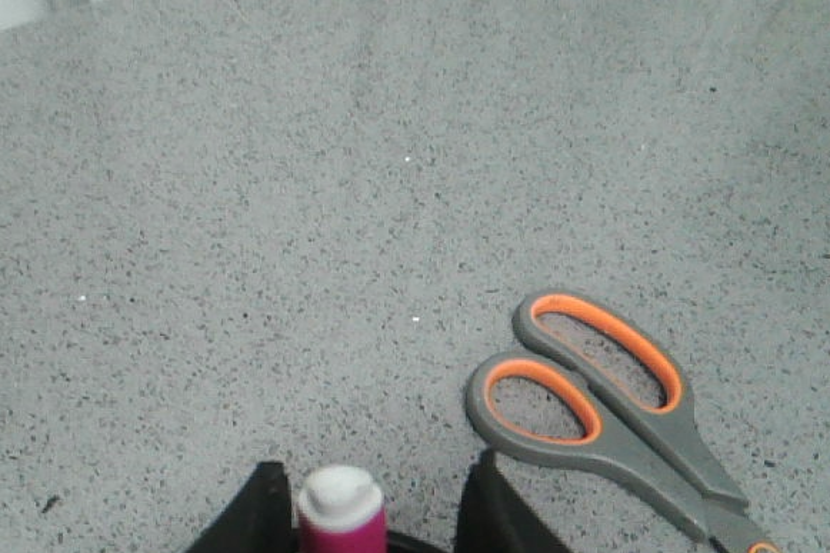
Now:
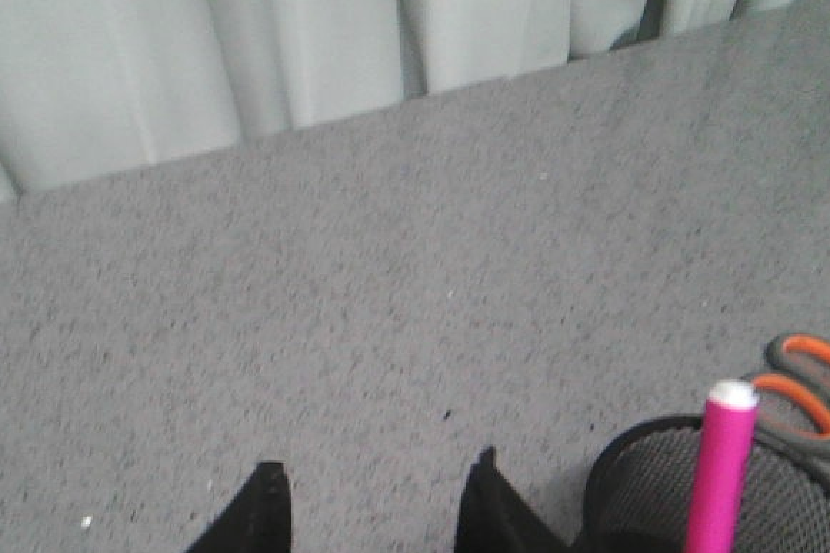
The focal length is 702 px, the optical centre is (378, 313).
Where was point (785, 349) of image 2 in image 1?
[533, 316]
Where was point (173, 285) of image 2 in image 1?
out of view
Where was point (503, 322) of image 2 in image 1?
[156, 329]
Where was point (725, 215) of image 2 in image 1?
[467, 136]
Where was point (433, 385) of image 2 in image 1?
[32, 451]
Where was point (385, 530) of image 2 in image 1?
out of view
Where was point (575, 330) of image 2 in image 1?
[260, 327]
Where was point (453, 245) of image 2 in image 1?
[93, 219]
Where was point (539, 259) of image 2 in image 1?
[218, 226]
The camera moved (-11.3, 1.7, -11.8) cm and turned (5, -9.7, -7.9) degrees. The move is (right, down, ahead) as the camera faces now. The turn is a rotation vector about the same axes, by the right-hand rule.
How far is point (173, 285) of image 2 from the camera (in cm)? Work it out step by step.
In image 1: out of view, so can't triangulate
Estimated depth: about 42.2 cm
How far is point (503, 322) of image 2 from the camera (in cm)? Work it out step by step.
In image 1: (156, 329)
Lens distortion: small
Without the rotation = (156, 329) rotated by (-5, 9.7, 7.9) degrees = (276, 367)
Disparity in x = 276 - 503 = -227 px
Pixels from centre = 276 - 378 = -102 px
Depth = (focal length * move right - pixels from centre * move ahead) / disparity = (702 * (-11.3) - (-102) * (-11.8)) / (-227) = (-7932.6 - 1203.6) / (-227) = -9136.2 / (-227) = 40.2 cm
